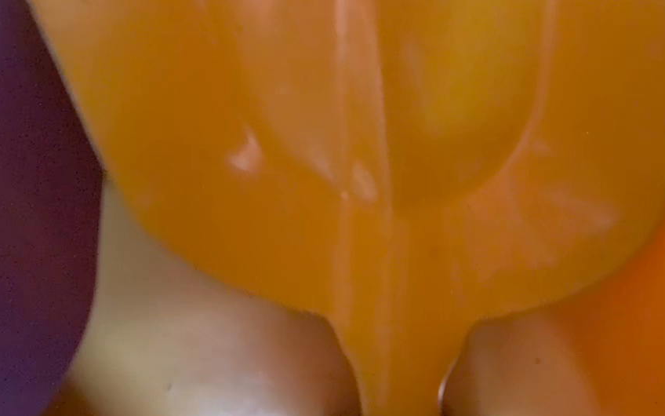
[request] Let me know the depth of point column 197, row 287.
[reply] 0.093 m
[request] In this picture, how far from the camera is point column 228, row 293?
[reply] 0.093 m
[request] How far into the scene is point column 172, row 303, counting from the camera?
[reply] 0.094 m
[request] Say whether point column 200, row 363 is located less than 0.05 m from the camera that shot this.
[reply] no
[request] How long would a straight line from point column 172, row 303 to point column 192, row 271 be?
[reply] 0.007 m
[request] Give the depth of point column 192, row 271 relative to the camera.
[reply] 0.091 m
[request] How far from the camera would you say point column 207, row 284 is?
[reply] 0.092 m
